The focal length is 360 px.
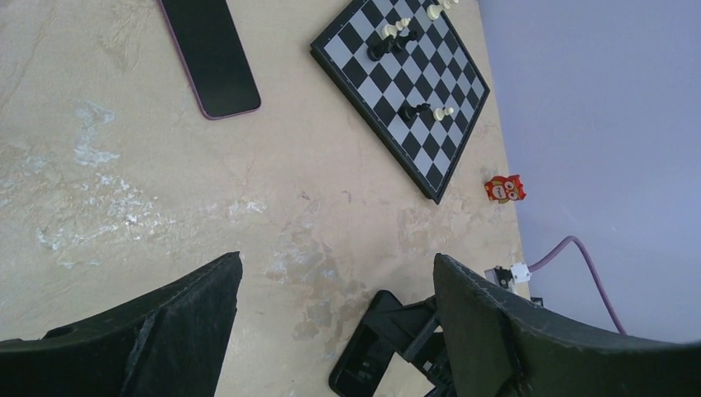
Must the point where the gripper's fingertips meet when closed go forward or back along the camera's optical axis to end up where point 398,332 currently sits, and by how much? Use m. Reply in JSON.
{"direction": "forward", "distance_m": 0.240}

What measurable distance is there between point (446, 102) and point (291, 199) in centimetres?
35.5

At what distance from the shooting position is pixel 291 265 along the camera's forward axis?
1.402 feet

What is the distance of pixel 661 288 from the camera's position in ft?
2.139

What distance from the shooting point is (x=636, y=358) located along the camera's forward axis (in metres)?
0.043

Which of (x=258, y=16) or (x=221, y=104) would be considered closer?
(x=221, y=104)

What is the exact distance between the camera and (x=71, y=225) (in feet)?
0.976

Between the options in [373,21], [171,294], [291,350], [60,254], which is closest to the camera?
[171,294]

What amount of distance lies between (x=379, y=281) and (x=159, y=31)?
0.404 metres

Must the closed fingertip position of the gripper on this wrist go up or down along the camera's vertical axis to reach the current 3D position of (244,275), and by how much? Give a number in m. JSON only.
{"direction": "down", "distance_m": 0.056}

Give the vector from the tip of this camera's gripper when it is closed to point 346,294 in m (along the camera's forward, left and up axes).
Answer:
(0.328, 0.004, -0.101)

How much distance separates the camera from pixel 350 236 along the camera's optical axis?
491 millimetres

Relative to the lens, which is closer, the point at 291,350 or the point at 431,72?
the point at 291,350

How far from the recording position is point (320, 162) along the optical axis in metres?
0.469

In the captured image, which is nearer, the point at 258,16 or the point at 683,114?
the point at 258,16

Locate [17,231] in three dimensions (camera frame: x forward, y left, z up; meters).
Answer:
(0.276, 0.266, -0.023)

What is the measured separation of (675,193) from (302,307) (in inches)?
26.19

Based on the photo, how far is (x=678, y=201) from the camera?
61.4cm

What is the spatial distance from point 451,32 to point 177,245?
0.600 meters

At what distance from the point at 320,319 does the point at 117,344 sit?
15.59 inches

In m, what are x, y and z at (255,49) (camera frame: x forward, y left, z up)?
(0.423, 0.120, 0.182)

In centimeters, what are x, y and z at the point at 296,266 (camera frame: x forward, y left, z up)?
(43.2, 7.2, -7.9)

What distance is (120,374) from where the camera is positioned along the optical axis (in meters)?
0.071

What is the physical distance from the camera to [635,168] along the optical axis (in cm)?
64.9

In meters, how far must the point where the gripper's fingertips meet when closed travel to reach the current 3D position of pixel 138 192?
0.271

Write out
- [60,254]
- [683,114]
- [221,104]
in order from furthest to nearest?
[683,114], [221,104], [60,254]
